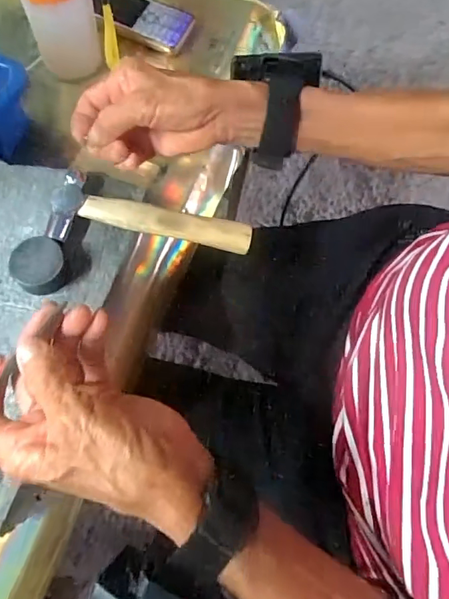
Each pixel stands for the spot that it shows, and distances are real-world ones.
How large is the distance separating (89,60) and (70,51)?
21 mm

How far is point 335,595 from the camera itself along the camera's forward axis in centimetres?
24.2

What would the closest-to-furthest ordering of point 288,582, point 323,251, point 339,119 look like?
point 288,582
point 339,119
point 323,251

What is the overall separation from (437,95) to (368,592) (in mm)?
298

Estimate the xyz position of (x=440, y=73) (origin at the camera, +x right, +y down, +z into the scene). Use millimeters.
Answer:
(566, -603, 1220)

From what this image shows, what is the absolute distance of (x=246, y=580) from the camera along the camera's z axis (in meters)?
0.23

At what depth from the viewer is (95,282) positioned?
0.35 meters

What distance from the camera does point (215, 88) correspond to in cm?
30.7

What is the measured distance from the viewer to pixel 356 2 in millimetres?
1189

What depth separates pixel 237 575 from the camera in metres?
0.23

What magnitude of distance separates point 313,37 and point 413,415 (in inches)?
43.97

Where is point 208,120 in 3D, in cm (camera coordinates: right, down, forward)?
(-1.1, -12.6, 31.6)

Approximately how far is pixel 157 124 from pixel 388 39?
3.751 ft

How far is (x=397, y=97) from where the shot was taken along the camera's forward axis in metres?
0.33

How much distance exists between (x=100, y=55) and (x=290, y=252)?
0.28 m

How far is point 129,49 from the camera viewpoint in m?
0.48

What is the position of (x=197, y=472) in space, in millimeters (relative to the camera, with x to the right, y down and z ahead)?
(-13, 76, 236)

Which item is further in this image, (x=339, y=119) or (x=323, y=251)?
(x=323, y=251)

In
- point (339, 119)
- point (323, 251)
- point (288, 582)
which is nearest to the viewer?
point (288, 582)

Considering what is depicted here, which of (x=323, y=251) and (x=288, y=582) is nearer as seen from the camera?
(x=288, y=582)

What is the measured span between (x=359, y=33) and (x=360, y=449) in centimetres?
118.9

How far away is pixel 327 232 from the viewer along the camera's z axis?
486 millimetres
